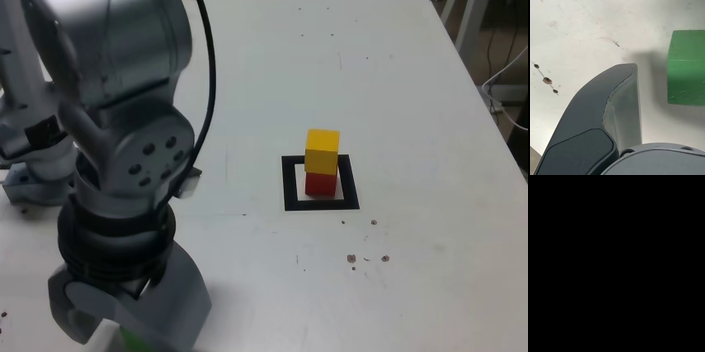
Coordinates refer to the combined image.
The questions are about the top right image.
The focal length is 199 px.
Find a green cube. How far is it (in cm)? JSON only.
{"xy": [702, 67], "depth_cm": 11.9}
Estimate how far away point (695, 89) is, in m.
0.13
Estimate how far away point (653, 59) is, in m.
0.17
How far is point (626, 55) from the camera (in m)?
0.17
